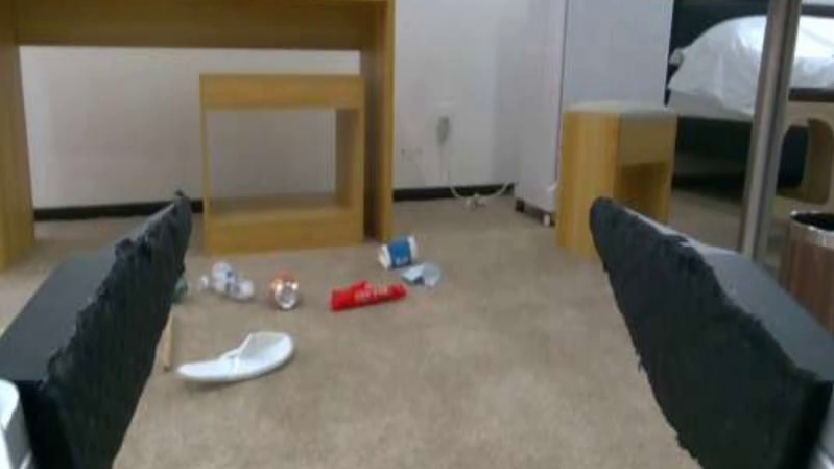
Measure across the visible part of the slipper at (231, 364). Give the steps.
True size ≈ 21.8 cm
Endpoints: (197, 380), (291, 339)
Apparent size = sqrt((291 - 197)^2 + (380 - 339)^2) = 103 px
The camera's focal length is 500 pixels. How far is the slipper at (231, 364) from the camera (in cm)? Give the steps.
Depth = focal length * true size / apparent size = 500 * 21.8 / 103 = 105.8 cm
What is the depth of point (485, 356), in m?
1.151
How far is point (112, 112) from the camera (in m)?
2.152
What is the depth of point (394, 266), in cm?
165.6
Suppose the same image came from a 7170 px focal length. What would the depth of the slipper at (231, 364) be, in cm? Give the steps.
Depth = focal length * true size / apparent size = 7170 * 21.8 / 103 = 1517.5 cm
